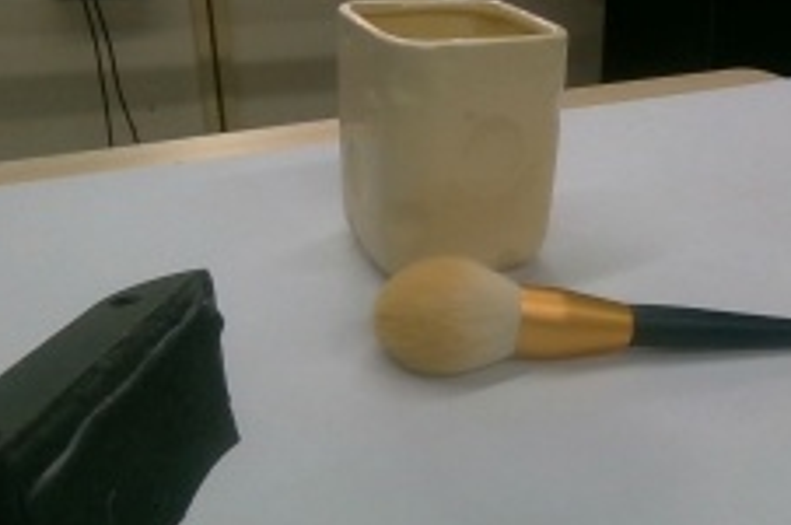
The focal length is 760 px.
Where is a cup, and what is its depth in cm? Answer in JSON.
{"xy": [453, 61], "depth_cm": 28.6}
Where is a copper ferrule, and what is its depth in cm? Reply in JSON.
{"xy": [575, 327], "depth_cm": 28.8}
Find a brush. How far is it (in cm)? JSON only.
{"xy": [460, 320], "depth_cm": 27.3}
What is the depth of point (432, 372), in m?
0.280
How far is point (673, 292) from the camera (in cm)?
34.8
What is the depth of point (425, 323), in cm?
27.1
